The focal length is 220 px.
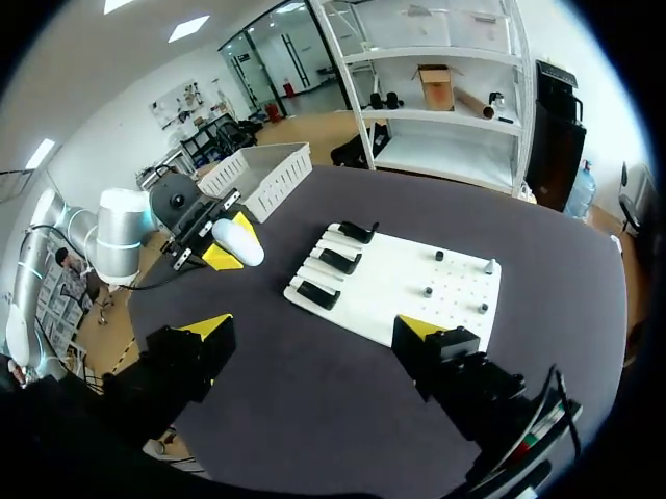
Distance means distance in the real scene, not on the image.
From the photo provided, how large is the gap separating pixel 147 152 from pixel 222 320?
4.265m

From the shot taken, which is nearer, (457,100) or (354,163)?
(457,100)

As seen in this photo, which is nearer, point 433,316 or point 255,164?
point 433,316

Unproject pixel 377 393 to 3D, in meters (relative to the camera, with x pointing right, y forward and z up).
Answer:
(0.066, 0.204, -0.175)

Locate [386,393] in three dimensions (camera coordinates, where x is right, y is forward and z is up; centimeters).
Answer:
(7.6, 20.0, -17.3)

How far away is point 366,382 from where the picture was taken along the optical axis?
21.8cm

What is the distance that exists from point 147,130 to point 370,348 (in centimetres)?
435.6

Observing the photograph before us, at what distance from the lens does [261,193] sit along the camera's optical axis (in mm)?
455

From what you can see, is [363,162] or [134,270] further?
[363,162]

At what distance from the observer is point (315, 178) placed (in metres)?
0.536

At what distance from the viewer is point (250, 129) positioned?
3679mm

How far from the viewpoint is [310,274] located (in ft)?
1.117

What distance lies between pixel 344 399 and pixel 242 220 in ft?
0.785

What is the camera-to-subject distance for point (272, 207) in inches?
19.47

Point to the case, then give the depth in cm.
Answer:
(236, 242), 18.2 cm

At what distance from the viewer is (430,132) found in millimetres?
1536

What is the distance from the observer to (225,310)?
0.358 meters

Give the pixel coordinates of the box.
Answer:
[260,177]

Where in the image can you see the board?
(395,311)

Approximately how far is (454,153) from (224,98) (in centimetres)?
416.6
